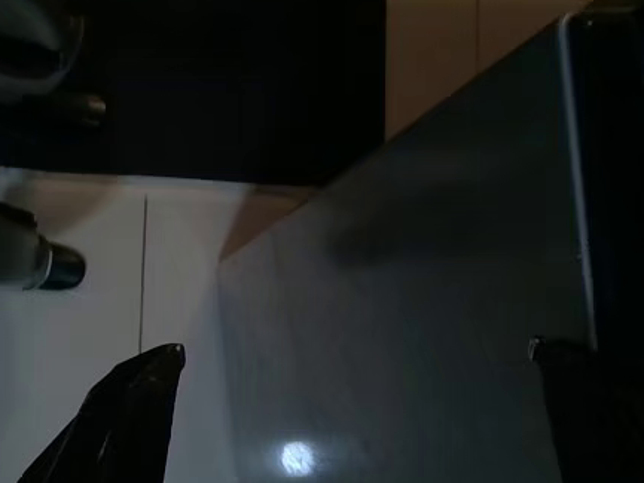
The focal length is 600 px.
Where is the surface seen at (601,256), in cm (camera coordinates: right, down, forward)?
(6.5, 0.3, 14.0)

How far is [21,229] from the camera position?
0.585 metres

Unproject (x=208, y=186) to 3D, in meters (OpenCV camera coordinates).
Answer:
(-0.179, -0.088, 0.947)

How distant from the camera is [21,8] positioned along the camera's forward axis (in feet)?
1.673

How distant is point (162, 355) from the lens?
4.22 inches

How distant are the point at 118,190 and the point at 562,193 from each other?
835 millimetres

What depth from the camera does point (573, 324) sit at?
0.144 metres

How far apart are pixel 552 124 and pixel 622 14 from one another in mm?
33

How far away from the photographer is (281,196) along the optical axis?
3.214ft

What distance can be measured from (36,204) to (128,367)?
85.7 cm

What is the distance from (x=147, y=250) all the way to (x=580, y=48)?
0.817 meters

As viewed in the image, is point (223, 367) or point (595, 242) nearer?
point (595, 242)

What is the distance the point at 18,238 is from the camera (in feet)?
1.865

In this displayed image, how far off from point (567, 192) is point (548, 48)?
44 mm

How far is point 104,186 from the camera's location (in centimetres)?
89.8

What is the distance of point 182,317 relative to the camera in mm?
908

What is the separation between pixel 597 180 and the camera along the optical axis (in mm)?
146

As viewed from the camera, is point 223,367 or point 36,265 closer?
point 36,265

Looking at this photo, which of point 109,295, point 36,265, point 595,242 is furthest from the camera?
point 109,295

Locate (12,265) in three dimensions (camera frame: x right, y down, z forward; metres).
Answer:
(-0.296, 0.022, 0.566)

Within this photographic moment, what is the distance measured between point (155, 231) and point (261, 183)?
183mm

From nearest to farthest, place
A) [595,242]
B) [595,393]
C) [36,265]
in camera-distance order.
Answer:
[595,393], [595,242], [36,265]

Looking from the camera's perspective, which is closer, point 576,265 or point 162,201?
point 576,265
